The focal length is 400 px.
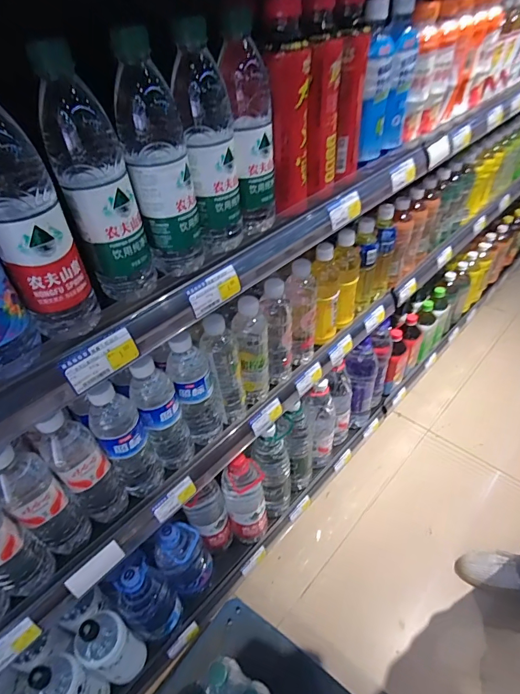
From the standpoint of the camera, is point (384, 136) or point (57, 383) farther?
point (384, 136)

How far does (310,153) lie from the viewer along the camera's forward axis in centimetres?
55.4

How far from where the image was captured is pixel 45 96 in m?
0.336

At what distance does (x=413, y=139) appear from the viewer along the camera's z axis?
744 mm

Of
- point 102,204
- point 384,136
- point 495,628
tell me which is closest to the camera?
point 102,204

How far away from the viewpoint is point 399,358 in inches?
45.65

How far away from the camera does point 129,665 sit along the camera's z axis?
73.8cm

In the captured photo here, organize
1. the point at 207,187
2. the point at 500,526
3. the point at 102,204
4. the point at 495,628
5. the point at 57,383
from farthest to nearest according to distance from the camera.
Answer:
the point at 500,526 → the point at 495,628 → the point at 207,187 → the point at 57,383 → the point at 102,204

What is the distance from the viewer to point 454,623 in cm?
92.7

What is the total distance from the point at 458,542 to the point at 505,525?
0.476 feet

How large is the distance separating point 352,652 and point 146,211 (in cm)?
104.8

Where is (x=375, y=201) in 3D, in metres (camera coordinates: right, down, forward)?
(0.194, -0.243, 0.692)

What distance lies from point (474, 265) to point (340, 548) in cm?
103.7

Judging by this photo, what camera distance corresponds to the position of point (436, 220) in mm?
1016

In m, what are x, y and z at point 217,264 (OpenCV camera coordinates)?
(-0.054, -0.103, 0.508)

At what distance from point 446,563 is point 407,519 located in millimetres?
147

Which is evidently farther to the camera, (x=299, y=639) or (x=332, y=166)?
(x=299, y=639)

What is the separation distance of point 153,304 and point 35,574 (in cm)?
39.8

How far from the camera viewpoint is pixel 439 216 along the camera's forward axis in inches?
40.03

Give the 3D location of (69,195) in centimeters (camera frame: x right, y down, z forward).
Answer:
(-17.2, -13.6, 36.6)

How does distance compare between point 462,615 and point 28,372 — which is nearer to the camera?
point 28,372

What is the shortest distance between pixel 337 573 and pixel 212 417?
715 millimetres

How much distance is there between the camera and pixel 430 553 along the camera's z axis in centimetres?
112.2
